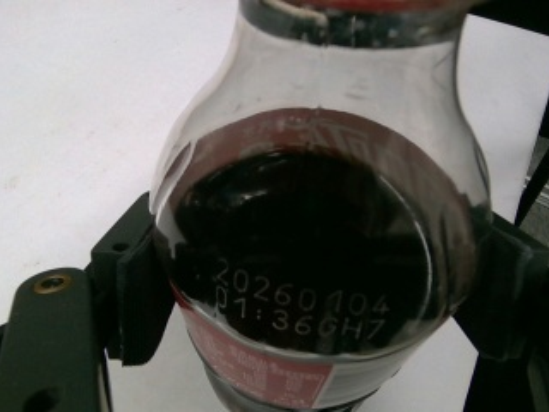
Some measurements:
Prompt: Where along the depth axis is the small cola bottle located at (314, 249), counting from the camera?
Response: Approx. 6.3cm.

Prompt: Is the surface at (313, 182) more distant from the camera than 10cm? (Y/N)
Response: N.

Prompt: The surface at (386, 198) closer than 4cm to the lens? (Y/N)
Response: N.

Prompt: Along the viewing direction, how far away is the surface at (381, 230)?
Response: Approx. 6.3cm.

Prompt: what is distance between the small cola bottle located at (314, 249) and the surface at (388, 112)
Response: Approx. 2.6cm.

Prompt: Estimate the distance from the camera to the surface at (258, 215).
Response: Approx. 6.4cm.

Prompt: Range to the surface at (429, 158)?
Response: Approx. 6.6cm.

